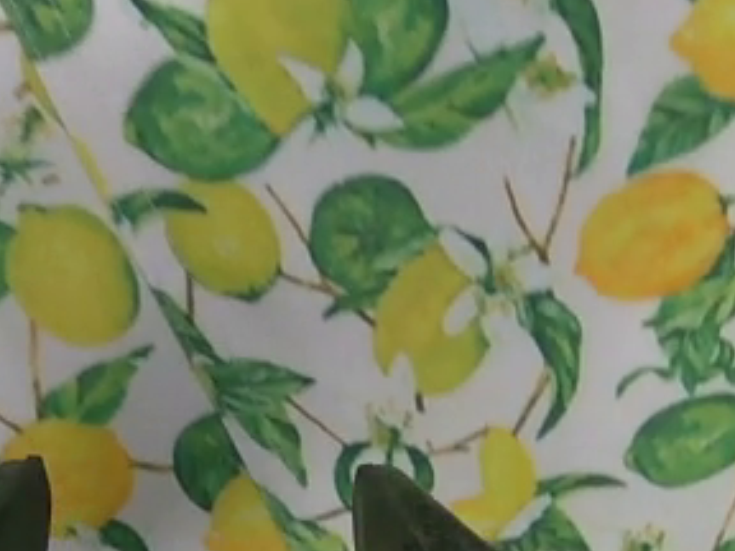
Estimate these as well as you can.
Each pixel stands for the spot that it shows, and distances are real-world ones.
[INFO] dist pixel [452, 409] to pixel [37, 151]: 85 millimeters
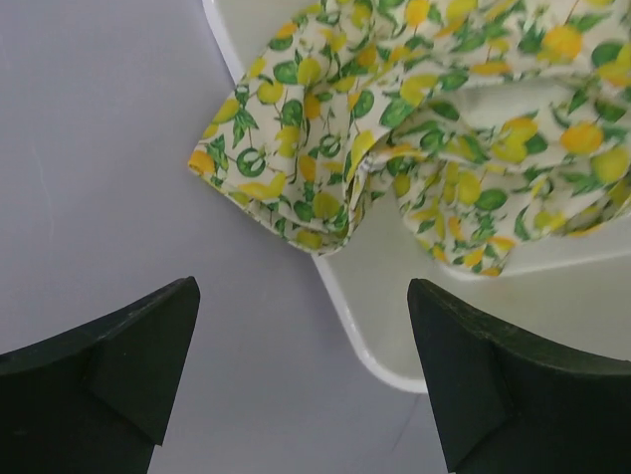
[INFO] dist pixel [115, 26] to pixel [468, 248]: 288 millimeters
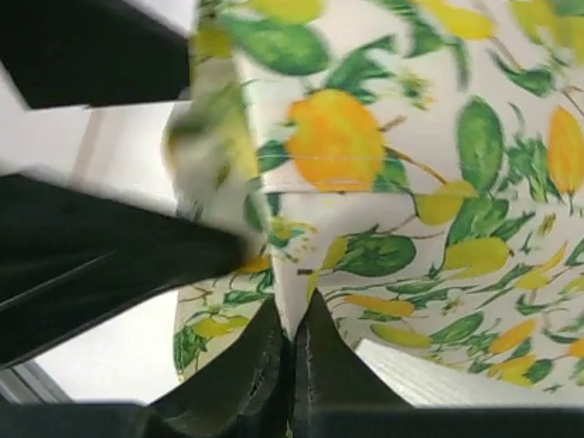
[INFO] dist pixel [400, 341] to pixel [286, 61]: 105 millimeters
